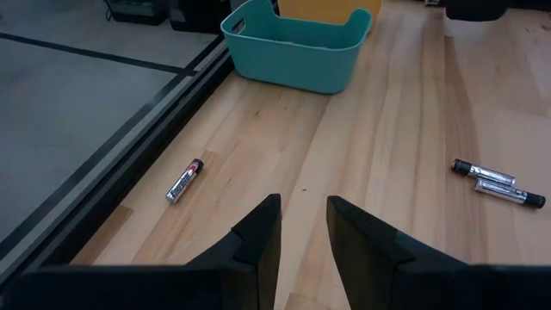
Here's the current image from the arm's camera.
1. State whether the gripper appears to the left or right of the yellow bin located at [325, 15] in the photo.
left
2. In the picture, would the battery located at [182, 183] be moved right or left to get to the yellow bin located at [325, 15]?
right
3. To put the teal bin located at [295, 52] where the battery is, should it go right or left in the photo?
left
